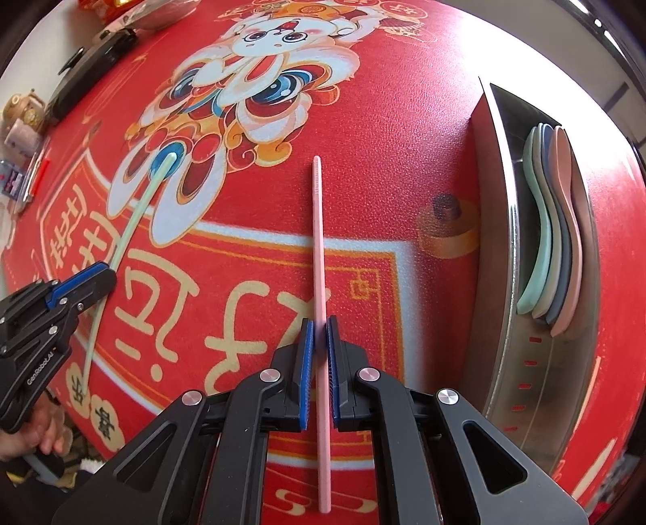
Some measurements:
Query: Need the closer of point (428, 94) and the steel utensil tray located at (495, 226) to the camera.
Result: The steel utensil tray located at (495, 226).
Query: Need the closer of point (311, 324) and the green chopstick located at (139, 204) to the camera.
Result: Point (311, 324).
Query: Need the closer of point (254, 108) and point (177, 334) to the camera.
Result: Point (177, 334).
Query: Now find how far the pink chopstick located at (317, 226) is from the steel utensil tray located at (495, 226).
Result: About 10.0 cm.
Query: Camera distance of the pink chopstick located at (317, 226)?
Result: About 13.5 cm.
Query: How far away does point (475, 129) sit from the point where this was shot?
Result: About 13.9 cm.
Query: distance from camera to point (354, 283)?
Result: About 13.1 cm.
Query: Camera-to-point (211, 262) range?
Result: About 13.9 cm.
